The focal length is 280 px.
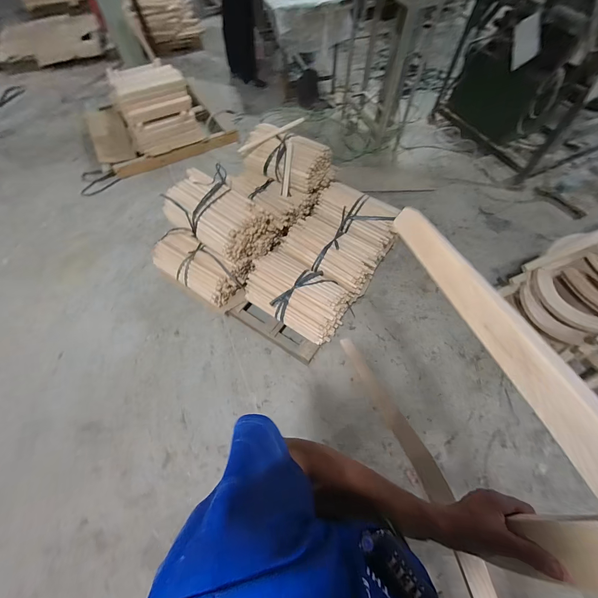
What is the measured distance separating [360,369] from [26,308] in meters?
1.87

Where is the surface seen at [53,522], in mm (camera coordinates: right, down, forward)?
(-1016, 926, 1145)

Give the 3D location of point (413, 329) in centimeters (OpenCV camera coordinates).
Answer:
(63.0, 16.7, 152.5)

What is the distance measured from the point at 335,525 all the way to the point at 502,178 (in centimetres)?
258.9

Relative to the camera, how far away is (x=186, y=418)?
1.31 meters

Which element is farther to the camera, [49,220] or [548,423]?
[49,220]

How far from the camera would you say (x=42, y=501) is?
117.3 cm

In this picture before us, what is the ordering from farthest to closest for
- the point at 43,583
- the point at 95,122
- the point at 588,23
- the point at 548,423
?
the point at 95,122 > the point at 588,23 > the point at 43,583 > the point at 548,423

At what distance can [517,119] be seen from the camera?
187.7 cm

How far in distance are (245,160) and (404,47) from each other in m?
1.22

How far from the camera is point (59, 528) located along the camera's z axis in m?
1.13

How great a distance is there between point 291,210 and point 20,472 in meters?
1.72

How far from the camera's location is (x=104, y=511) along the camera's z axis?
1177 mm

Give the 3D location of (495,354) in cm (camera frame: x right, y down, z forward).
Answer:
(21.5, 6.1, 30.2)

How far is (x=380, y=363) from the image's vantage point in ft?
4.56

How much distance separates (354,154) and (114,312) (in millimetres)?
2011

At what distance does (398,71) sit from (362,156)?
538mm

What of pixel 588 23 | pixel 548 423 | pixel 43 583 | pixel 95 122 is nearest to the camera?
pixel 548 423

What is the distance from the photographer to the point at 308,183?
1523mm

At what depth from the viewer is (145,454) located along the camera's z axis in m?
1.23

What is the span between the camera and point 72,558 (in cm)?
109.5

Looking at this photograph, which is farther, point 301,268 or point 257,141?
point 257,141

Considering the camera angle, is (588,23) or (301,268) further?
(588,23)
